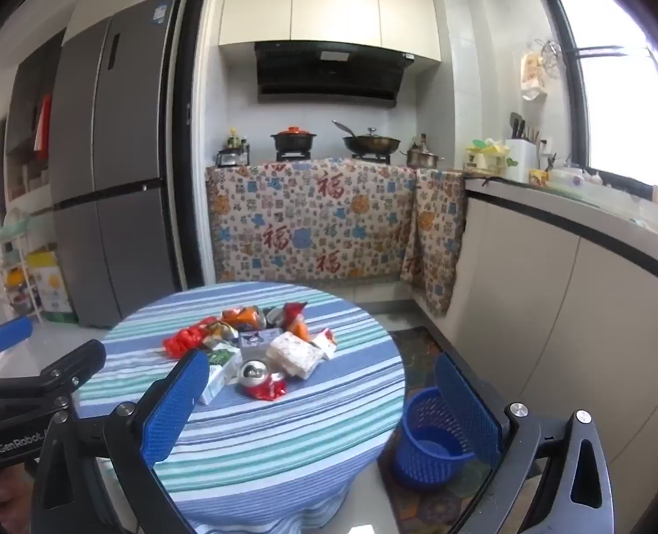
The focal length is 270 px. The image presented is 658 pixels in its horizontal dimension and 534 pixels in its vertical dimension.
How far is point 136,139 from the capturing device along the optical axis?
0.92 metres

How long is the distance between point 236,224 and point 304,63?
1079 mm

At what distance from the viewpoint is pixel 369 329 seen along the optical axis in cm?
60.5

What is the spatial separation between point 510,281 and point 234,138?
5.174ft

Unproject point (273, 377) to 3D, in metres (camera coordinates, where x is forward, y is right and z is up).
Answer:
(0.419, -0.092, -0.185)

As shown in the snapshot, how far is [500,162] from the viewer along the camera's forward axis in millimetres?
1120

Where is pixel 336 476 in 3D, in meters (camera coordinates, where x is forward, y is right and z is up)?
(0.275, 0.012, -0.271)

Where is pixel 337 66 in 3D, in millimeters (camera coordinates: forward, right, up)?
(1322, 66, 1230)

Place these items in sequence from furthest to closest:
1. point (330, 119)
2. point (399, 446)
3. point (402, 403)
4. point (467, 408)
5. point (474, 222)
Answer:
1. point (330, 119)
2. point (474, 222)
3. point (399, 446)
4. point (402, 403)
5. point (467, 408)

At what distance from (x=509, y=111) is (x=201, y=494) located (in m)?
1.79

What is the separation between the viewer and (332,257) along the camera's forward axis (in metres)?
1.30

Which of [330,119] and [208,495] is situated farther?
[330,119]

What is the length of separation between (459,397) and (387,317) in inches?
56.65

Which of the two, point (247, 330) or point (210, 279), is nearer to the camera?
point (247, 330)

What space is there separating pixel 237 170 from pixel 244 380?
95.9 centimetres

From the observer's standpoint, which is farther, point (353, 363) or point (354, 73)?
point (354, 73)

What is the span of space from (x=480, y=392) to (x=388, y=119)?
6.304 ft

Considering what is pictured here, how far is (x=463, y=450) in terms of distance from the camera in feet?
1.97

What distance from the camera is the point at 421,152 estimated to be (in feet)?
3.98

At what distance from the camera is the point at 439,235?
109.2 cm

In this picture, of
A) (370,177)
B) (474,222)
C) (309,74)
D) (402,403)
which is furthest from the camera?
(309,74)

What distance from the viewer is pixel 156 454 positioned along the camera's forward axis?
0.06 m

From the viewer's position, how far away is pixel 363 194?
120.4 centimetres
